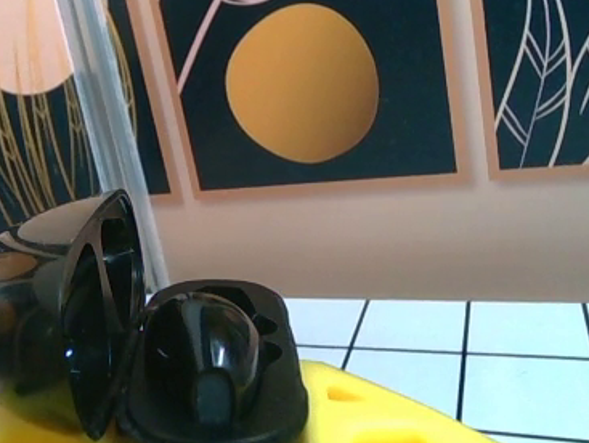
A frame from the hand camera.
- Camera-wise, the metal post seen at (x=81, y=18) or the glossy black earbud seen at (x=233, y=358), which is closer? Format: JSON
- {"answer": "glossy black earbud"}
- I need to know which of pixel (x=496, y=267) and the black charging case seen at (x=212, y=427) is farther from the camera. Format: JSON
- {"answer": "pixel (x=496, y=267)"}
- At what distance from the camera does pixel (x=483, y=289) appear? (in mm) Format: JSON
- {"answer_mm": 737}
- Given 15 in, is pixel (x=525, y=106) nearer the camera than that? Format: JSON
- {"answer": false}
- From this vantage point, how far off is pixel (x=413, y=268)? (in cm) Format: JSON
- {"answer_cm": 75}
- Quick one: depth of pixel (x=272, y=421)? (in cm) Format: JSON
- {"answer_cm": 6}
